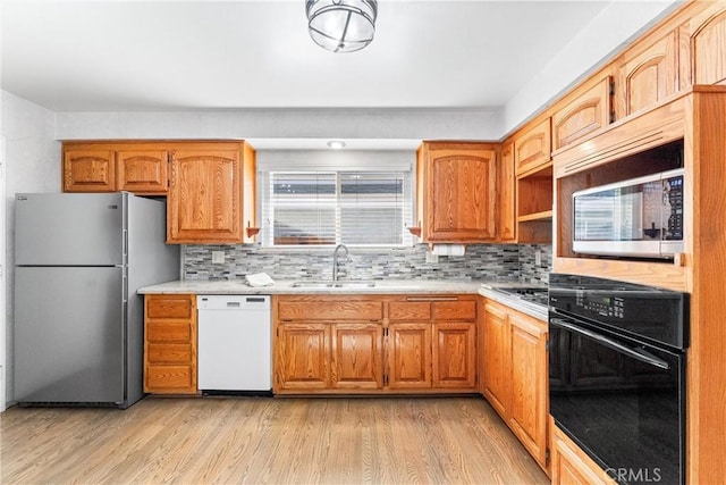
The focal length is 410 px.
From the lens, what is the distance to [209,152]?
11.3 ft

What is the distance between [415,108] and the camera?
10.9 ft

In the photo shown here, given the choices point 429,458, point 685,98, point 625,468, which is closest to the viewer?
point 685,98

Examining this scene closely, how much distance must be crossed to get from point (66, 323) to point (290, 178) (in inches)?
83.0

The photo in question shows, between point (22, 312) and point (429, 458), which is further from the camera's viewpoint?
point (22, 312)

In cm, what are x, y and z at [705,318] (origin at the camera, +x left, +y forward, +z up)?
(-82, 98, -18)

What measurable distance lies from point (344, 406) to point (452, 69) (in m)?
2.48

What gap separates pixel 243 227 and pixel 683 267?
3.05 metres

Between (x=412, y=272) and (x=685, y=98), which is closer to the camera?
(x=685, y=98)

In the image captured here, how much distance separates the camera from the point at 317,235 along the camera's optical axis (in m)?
3.85

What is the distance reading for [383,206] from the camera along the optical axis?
3.88 m

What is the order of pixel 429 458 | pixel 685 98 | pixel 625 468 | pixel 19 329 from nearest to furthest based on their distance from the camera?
pixel 685 98
pixel 625 468
pixel 429 458
pixel 19 329

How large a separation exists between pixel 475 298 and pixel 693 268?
222 centimetres

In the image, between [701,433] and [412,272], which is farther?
[412,272]

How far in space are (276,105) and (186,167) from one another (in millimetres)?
948

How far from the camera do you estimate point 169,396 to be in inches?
127

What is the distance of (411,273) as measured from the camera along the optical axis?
3.82 m

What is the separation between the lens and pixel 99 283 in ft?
9.86

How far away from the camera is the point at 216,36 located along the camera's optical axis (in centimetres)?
219

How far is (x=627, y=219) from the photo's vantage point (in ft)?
4.04

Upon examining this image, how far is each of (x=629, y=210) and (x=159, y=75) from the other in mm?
2792

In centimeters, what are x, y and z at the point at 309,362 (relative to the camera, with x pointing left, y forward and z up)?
(42, 316, -93)

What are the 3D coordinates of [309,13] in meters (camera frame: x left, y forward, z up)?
(0.23, 1.75, 0.98)
